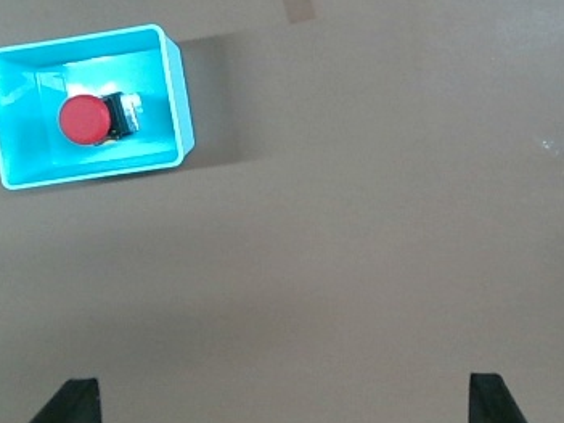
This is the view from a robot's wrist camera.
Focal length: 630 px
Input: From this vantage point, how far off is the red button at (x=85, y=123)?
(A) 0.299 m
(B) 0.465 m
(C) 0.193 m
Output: B
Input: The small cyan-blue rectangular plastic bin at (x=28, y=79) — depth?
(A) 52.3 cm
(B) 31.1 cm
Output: A
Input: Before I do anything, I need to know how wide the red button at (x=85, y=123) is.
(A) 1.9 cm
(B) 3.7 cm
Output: B
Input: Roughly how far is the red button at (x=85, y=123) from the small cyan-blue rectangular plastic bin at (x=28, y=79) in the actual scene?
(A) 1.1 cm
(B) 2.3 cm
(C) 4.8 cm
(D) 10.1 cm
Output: D
